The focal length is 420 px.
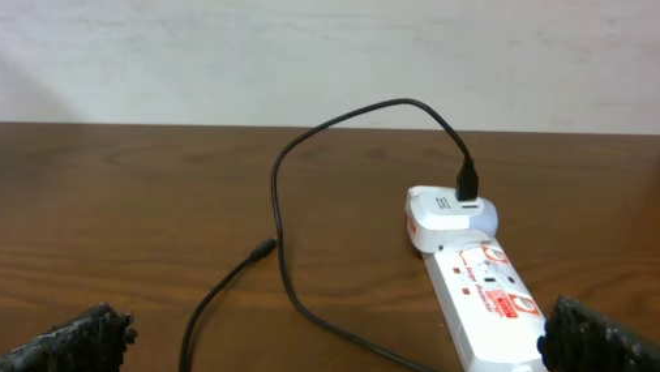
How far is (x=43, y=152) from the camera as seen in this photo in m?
0.537

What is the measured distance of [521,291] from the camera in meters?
0.305

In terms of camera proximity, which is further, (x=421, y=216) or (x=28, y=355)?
(x=421, y=216)

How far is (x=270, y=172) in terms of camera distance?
0.502 meters

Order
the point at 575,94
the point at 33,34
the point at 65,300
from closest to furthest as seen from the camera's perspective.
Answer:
1. the point at 65,300
2. the point at 33,34
3. the point at 575,94

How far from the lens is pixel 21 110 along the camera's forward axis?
1.922ft

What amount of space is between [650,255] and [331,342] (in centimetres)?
31.5

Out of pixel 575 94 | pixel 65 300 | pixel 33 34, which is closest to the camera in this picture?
pixel 65 300

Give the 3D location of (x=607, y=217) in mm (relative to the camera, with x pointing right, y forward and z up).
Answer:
(291, 444, -33)

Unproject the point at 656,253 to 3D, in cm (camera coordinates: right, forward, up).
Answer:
(30.5, 39.5, -6.3)

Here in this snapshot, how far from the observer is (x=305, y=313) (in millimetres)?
313

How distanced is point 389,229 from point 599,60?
1.379 ft

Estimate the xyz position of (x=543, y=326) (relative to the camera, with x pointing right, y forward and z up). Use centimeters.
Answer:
(14.0, 27.7, -9.3)

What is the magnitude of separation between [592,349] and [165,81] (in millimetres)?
592

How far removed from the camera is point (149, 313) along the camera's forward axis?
31.2 centimetres

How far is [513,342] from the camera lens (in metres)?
0.265

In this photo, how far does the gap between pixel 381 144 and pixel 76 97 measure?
426mm

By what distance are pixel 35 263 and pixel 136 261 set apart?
8.6 cm

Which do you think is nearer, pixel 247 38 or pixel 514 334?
pixel 514 334

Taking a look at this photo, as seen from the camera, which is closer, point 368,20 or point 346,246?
point 346,246

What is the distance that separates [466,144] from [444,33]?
0.152 meters

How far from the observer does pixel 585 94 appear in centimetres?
60.9

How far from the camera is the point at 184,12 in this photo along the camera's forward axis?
20.94 inches
